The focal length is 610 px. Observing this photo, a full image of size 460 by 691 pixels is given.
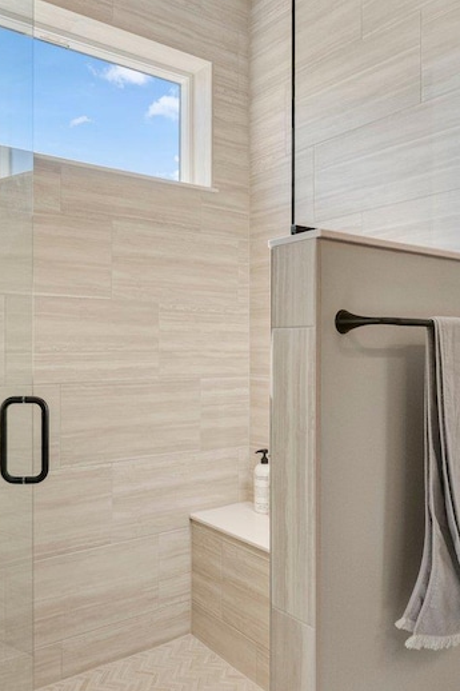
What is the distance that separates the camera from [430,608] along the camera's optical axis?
136 cm

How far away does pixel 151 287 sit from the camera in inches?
92.2

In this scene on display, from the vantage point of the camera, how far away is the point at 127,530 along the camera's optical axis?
229 centimetres

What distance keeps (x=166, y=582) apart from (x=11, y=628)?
1.04m

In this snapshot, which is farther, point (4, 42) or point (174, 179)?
point (174, 179)

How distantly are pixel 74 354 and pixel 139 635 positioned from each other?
1.10m

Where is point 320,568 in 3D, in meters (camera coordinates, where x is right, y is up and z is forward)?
(0.18, -0.45, 1.26)

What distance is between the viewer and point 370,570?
4.51 ft

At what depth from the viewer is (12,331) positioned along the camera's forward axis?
145 cm

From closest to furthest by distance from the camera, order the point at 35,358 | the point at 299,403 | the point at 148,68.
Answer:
the point at 299,403
the point at 35,358
the point at 148,68

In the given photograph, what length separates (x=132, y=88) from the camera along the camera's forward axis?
95.6 inches

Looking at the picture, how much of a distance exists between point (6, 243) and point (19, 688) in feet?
3.53

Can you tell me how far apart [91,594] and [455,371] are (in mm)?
1537

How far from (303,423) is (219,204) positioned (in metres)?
1.53

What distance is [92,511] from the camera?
220 cm

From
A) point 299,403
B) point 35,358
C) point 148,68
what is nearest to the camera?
point 299,403

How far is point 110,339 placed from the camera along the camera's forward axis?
7.31ft

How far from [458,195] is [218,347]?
3.81 ft

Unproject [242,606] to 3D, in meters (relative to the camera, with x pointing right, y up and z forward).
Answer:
(0.04, -0.93, 2.23)

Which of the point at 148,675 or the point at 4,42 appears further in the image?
the point at 148,675

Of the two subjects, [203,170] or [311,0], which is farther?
[203,170]

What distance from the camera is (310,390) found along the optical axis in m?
1.24

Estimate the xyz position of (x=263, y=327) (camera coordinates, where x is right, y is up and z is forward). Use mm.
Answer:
(138, 81, 2620)
